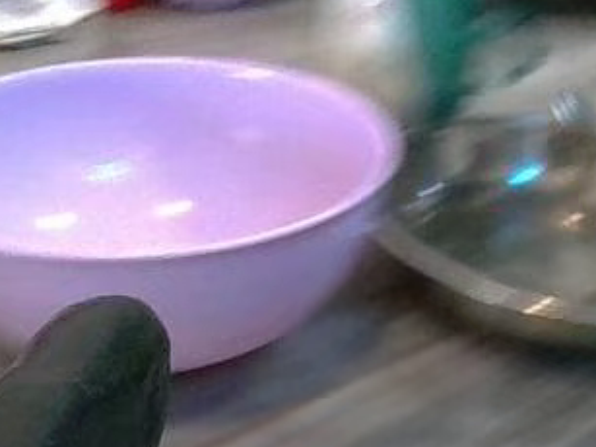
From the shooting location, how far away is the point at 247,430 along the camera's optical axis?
0.225 meters

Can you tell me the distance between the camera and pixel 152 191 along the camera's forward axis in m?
0.293

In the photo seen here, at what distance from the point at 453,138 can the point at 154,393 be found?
0.868ft

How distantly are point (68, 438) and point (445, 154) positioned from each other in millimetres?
282

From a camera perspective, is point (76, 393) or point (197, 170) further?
point (197, 170)

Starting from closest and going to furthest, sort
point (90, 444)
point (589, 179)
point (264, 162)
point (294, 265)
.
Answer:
point (90, 444) < point (294, 265) < point (264, 162) < point (589, 179)

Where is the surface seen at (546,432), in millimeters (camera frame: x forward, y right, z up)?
(226, 75, -62)

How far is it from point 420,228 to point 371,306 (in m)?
0.044

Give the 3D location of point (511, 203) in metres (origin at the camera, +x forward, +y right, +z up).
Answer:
(0.329, 0.090, 0.008)

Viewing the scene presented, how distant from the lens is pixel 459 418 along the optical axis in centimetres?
23.1

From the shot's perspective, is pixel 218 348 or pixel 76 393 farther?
pixel 218 348

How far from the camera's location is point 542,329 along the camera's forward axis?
0.237 meters

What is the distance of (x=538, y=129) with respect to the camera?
1.138 feet

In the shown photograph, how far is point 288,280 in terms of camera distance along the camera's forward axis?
0.210 meters

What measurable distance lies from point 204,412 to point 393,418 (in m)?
0.056

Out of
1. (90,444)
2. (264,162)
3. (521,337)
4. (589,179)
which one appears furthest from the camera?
(589,179)

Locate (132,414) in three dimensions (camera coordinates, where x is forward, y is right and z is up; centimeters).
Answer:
(8.6, -1.8, -2.1)

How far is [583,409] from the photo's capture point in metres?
0.236

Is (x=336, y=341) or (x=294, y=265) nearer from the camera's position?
(x=294, y=265)

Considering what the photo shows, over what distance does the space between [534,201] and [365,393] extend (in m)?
0.136

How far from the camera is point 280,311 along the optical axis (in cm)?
22.0

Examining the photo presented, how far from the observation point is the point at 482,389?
242 millimetres

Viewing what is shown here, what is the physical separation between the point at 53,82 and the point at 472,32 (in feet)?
0.579
